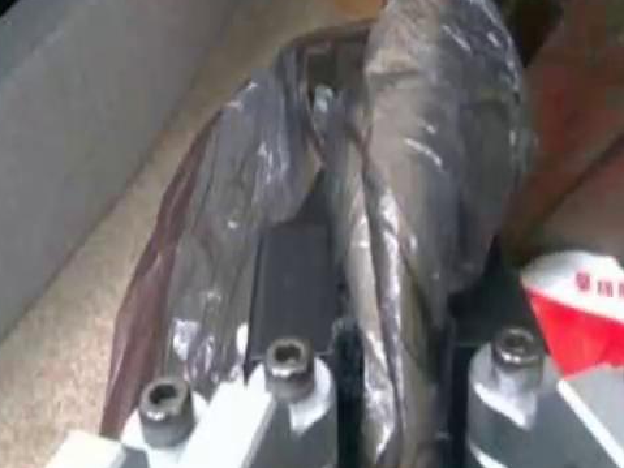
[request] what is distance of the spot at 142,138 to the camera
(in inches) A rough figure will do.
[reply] 25 in.
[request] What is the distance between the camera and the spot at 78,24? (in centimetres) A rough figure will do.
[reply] The camera is 53 cm from the spot at 78,24.
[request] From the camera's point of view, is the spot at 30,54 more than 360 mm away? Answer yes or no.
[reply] yes
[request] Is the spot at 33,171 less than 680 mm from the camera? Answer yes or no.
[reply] yes
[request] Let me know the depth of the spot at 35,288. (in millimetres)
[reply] About 587 mm from the camera.
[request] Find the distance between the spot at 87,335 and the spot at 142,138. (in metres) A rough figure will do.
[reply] The distance is about 0.16 m.
